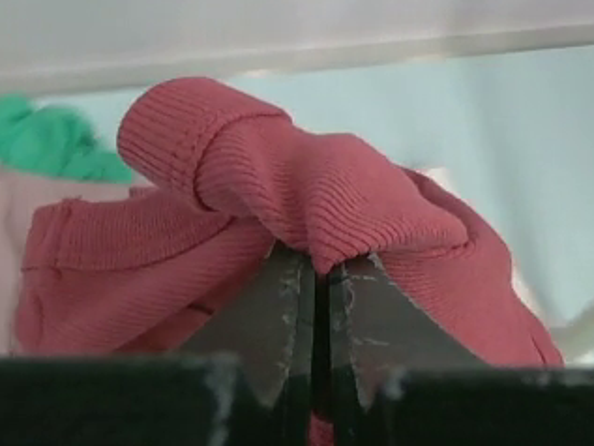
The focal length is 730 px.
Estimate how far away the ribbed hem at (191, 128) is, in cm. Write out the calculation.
Real size ≈ 2.3 cm
Opposite edges: (145, 173), (233, 89)
Size in the image = √((233 − 145)² + (173 − 89)²) = 122 px
Distance = focal length × real size ÷ size in the image = 730 × 2.3 ÷ 122 = 13.8 cm
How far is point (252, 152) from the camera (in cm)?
12.7
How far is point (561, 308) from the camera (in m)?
0.602
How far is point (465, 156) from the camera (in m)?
0.675
